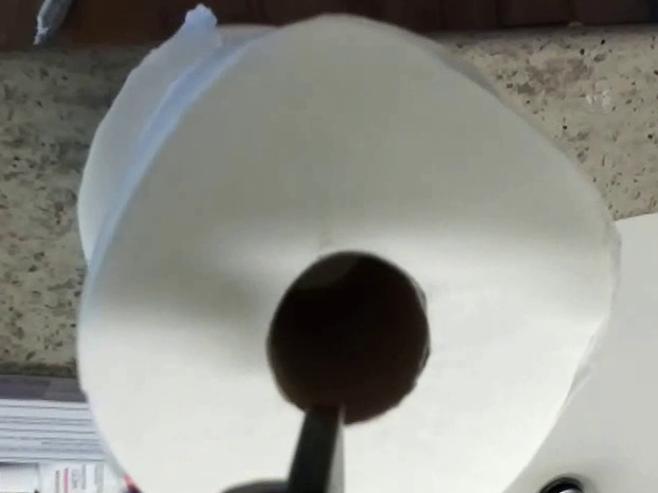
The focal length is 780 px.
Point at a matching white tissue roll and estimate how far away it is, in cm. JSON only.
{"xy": [334, 148], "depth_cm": 16.5}
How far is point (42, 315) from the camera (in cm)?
38.9
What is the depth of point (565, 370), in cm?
19.9
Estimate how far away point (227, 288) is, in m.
0.17
